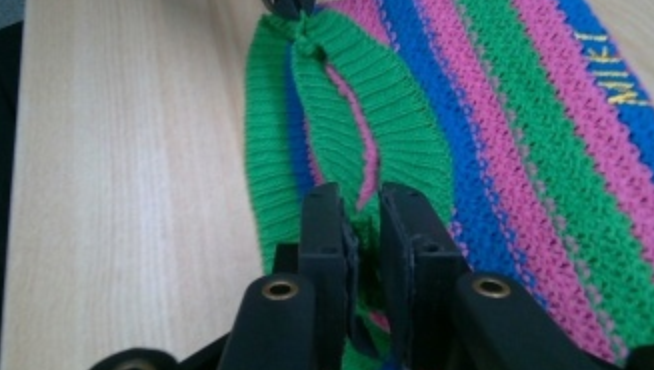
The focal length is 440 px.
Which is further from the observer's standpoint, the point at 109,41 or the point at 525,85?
the point at 109,41

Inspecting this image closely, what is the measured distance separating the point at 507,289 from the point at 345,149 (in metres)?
0.083

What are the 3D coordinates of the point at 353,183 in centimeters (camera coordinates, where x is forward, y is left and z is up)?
(12.9, -0.8, 0.1)

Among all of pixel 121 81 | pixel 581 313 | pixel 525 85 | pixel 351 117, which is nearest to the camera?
pixel 581 313

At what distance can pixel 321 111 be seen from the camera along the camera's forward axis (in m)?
0.157

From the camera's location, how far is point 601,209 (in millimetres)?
110

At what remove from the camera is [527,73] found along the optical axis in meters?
0.136

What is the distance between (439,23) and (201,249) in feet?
0.393

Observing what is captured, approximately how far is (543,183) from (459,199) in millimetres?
23

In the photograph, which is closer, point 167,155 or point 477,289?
point 477,289

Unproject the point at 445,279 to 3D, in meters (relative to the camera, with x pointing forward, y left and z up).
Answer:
(0.073, -0.020, -0.016)

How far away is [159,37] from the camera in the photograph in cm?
19.5

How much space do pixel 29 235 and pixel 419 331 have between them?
0.143 m

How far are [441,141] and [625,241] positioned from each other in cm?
5.5

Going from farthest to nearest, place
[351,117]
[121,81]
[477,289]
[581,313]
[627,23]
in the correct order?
[627,23]
[121,81]
[351,117]
[581,313]
[477,289]

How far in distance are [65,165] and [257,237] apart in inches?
3.20

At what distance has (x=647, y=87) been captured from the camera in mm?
186

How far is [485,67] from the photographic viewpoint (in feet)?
0.475

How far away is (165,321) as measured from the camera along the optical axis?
137mm

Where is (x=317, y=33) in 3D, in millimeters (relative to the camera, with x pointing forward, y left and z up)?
(169, 4, 59)

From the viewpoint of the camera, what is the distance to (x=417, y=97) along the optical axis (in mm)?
149

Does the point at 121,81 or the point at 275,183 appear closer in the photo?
the point at 275,183

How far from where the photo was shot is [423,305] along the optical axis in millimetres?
74
